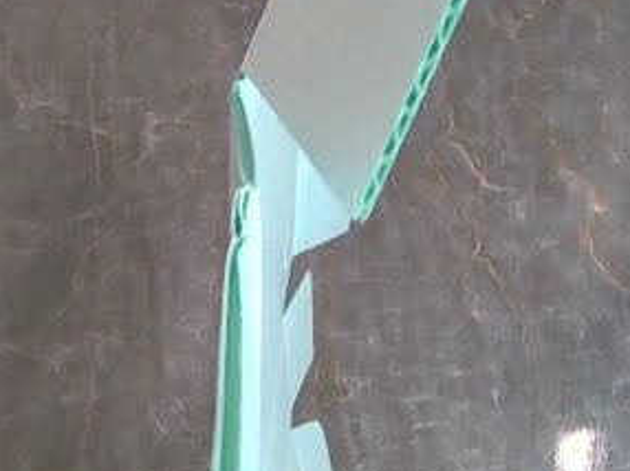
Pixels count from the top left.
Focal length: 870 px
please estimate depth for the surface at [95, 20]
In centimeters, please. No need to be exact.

51 centimeters

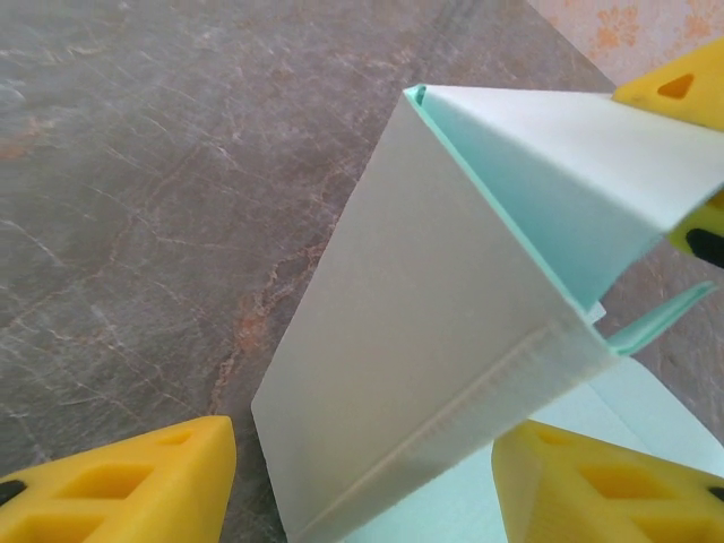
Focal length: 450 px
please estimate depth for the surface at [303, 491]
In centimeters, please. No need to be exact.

11 centimeters

